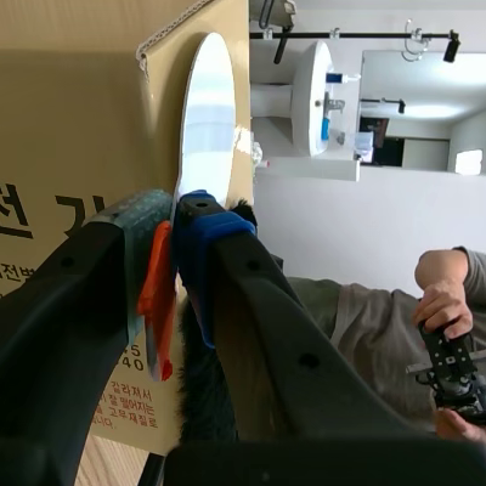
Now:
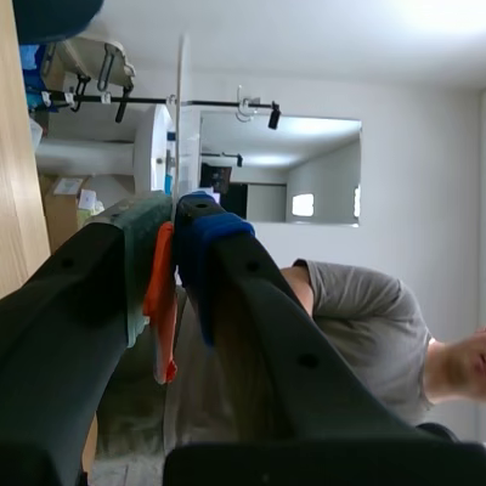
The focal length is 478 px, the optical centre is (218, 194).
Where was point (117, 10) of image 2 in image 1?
out of view
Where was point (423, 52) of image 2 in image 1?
out of view
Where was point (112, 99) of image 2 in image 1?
[274, 35]
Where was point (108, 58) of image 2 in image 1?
out of view
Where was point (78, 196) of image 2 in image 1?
hidden
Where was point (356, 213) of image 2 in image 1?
out of view
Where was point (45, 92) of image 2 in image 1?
hidden
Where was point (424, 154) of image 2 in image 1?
out of view
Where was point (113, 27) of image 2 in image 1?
out of view
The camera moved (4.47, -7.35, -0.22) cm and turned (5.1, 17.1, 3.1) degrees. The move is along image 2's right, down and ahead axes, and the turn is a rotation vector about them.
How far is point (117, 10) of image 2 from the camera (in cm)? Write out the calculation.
In image 1: out of view, so can't triangulate
Depth by eye: about 187.8 cm
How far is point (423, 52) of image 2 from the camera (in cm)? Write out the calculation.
In image 1: out of view, so can't triangulate
Depth by eye: about 207.3 cm
